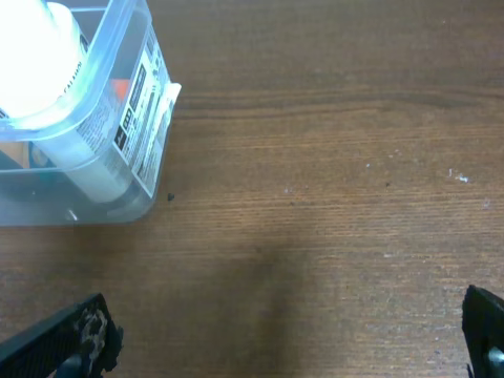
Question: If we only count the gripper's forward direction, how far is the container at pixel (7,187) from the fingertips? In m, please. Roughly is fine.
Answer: About 0.09 m.

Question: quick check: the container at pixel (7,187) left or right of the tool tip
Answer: Left.

